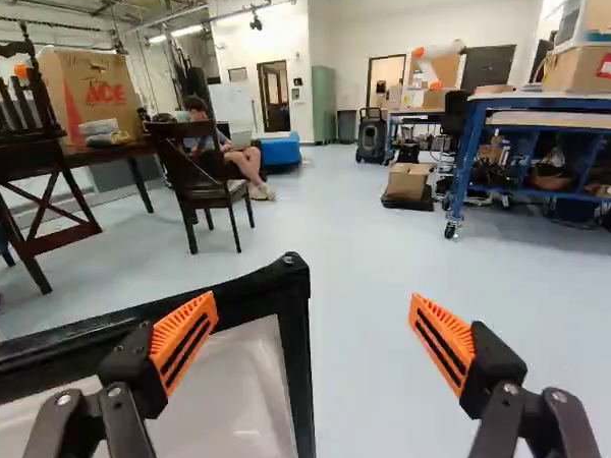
distance from the surface at (463, 303) to the surface at (106, 123): 2.50 m
farther target (the surface at (106, 123), the surface at (386, 339)): The surface at (106, 123)
range to the surface at (131, 208): 2.90 m
Distance (the surface at (149, 31), the surface at (131, 208)): 5.94 m
excess range of the surface at (101, 204) relative to the surface at (576, 214): 1.15 m
